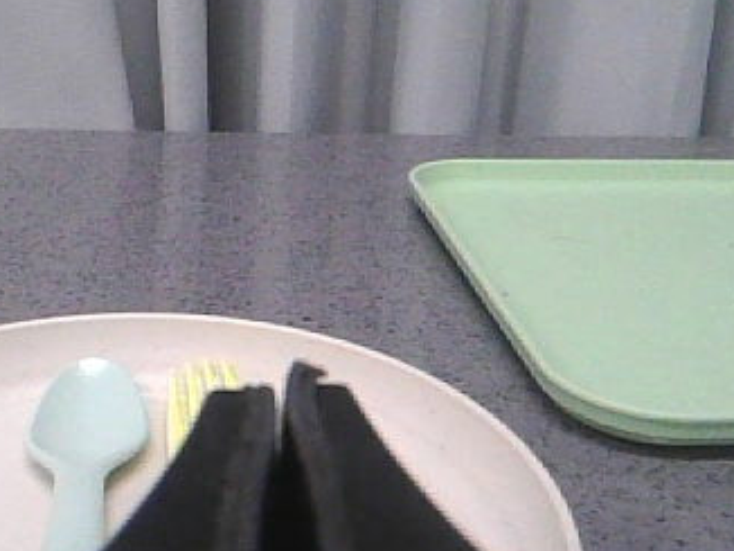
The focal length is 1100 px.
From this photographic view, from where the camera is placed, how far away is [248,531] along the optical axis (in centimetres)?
8.8

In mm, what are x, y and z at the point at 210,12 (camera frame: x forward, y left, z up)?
(637, 92, 155)

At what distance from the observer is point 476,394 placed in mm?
364

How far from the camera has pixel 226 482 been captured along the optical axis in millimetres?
94

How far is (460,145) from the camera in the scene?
0.66 m

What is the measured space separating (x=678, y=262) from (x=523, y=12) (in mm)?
254

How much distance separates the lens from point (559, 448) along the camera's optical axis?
13.22 inches

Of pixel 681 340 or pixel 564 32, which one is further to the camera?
pixel 564 32

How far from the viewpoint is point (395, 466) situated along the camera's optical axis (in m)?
0.10

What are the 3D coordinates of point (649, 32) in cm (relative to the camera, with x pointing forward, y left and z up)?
(67.5, -16.9, 14.7)

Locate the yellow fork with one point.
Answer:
(201, 383)

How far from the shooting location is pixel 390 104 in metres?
0.68

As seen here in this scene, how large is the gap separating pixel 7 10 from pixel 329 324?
32.1cm

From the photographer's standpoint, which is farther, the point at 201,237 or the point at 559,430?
the point at 201,237

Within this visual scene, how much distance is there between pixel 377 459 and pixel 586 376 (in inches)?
11.26

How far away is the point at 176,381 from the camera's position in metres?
0.33

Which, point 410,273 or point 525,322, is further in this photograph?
point 410,273

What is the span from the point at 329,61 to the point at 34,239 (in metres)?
0.26

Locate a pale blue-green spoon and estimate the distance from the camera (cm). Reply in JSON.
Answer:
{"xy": [88, 441], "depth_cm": 29.6}
